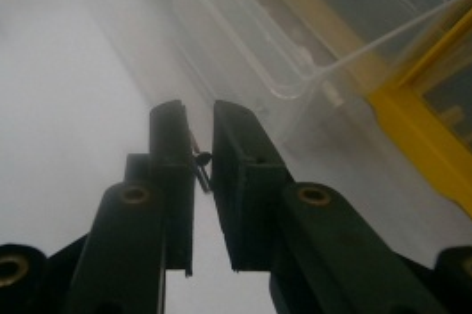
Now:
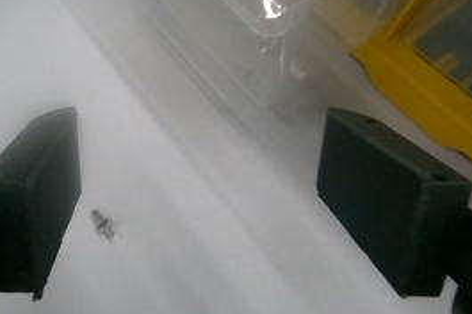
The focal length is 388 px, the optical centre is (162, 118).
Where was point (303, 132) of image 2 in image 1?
[309, 166]
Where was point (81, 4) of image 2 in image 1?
[111, 20]
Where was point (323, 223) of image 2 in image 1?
hidden
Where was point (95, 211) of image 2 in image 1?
hidden
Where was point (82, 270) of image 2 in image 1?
hidden
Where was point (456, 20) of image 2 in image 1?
[464, 81]
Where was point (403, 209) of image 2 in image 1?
on the gripper
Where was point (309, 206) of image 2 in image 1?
hidden
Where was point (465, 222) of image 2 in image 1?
on the gripper
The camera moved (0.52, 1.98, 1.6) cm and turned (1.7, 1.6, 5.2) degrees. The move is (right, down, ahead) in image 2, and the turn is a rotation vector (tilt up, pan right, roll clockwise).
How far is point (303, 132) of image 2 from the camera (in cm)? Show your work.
In image 1: (309, 166)
Lens distortion: small
With the camera's turn undone = (309, 166) rotated by (-1.7, -1.6, -5.2) degrees = (301, 164)
Shift in y = 164 − 132 = 32 px
Pixels from centre = 164 − 118 = 46 px
Depth = (focal length × move down − pixels from centre × move ahead) ÷ shift = (388 × 1.98 − 46 × 1.6) ÷ 32 = (768.24 − 73.6) ÷ 32 = 694.64 ÷ 32 = 21.7 cm
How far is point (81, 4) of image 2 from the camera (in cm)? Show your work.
In image 1: (111, 20)
Lens distortion: small
With the camera's turn undone = (111, 20) rotated by (-1.7, -1.6, -5.2) degrees = (92, 37)
Shift in y = 37 − 4 = 33 px
Pixels from centre = 37 − 118 = -81 px
Depth = (focal length × move down − pixels from centre × move ahead) ÷ shift = (388 × 1.98 − (-81) × 1.6) ÷ 33 = (768.24 − (-129.6)) ÷ 33 = 897.84 ÷ 33 = 27.2 cm
